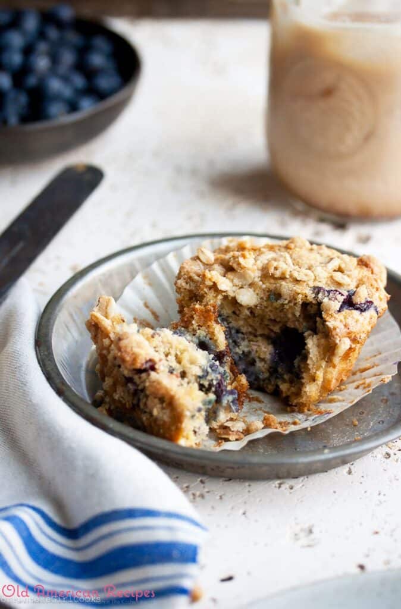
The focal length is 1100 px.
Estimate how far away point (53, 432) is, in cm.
33.0
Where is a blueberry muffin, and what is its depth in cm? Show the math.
Pixel: (289, 310)
Edge pixels: (179, 270), (364, 339)
Apparent size = √((364 − 179)² + (339 − 270)²) = 197 px
Physical size ≈ 6.5 cm
Depth = focal length × physical size / apparent size = 1100 × 6.5 / 197 = 36.3 cm
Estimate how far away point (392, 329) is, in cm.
38.2
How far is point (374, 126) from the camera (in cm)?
45.1
